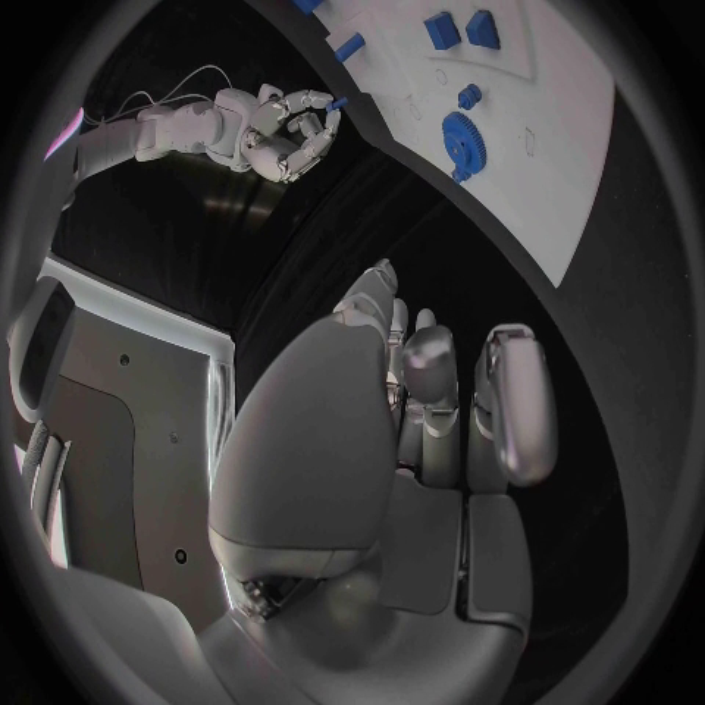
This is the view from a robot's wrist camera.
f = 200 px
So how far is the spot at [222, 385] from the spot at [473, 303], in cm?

approx. 153.3 centimeters

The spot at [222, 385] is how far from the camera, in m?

approx. 1.280 meters

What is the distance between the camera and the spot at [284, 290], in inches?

approx. 40.7 inches

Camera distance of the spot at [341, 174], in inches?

approx. 34.0 inches

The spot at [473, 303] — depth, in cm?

approx. 42.8 centimeters

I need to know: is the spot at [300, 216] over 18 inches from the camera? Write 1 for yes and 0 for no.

1

